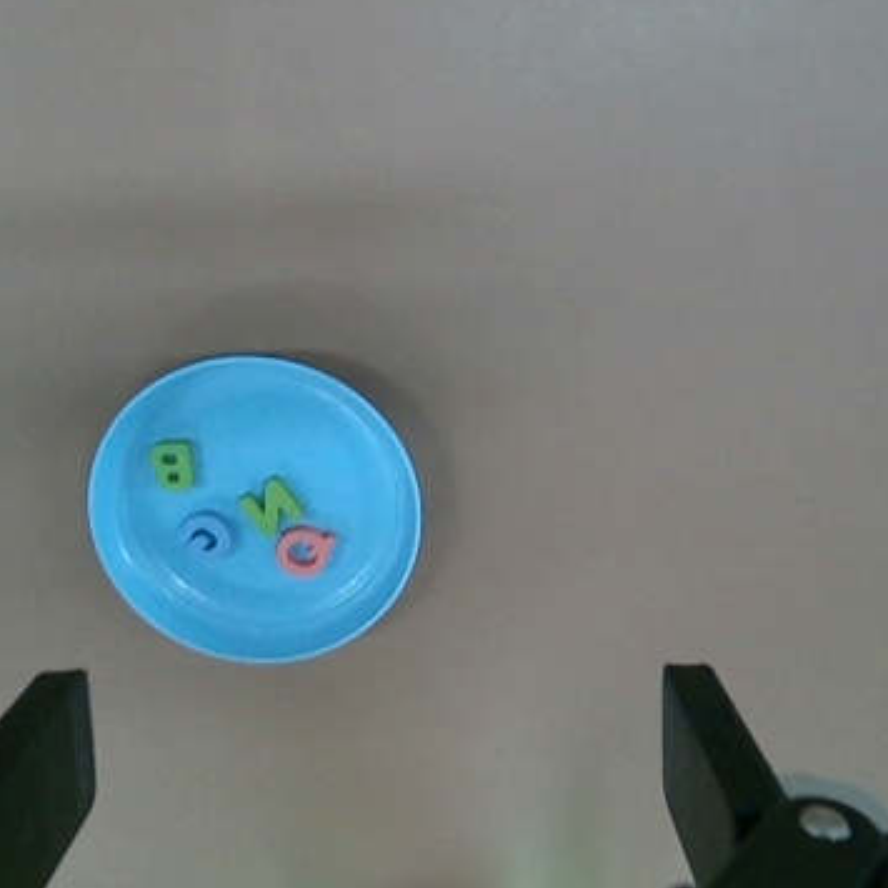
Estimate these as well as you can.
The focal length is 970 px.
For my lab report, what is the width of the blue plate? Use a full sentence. The blue plate is roughly 20 centimeters across.
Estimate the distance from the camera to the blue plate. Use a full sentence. The blue plate lies at roughly 59 centimeters from the camera.
